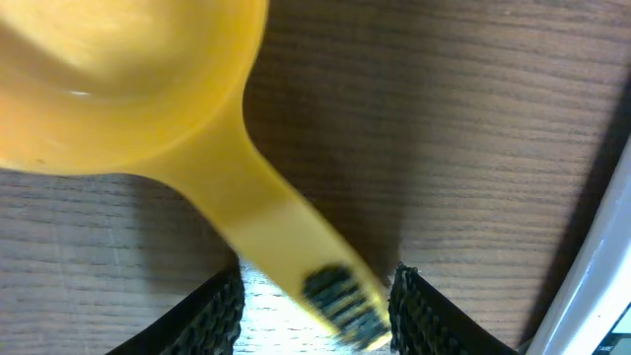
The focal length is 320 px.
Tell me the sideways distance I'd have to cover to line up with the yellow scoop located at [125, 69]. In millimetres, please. 43mm to the left
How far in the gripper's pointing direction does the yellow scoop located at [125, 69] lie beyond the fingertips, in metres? About 0.006m
